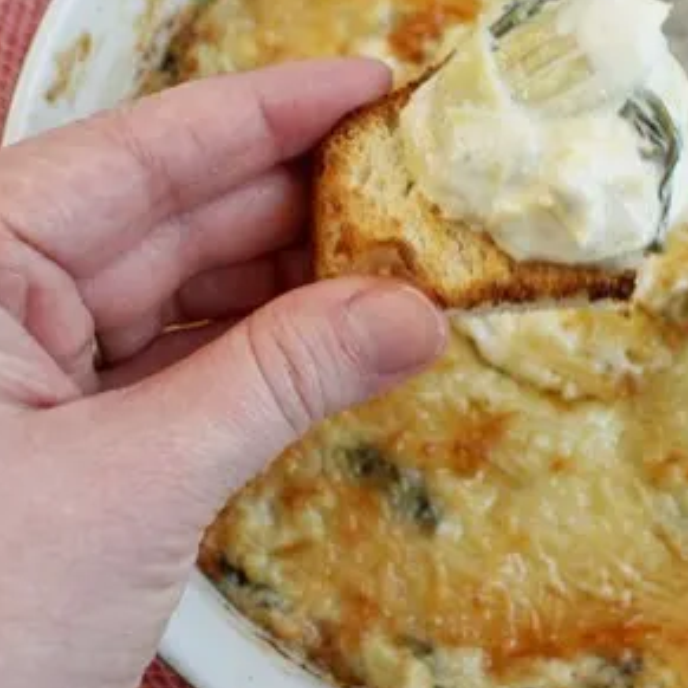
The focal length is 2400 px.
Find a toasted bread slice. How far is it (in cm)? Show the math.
Position in the image: (419, 230)
Endpoints: (313, 169), (618, 301)
Size in pixels = sqrt((618 - 313)^2 + (301 - 169)^2) = 332 px
Actual size: about 6.3 cm
Distance from the camera = focal length * actual size / size in pixels = 2400 * 6.3 / 332 = 45.5 cm
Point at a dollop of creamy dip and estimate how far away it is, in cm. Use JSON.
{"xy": [563, 138], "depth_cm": 43.2}
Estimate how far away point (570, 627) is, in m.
0.479
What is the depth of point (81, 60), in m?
0.474
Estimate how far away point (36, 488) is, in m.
0.389
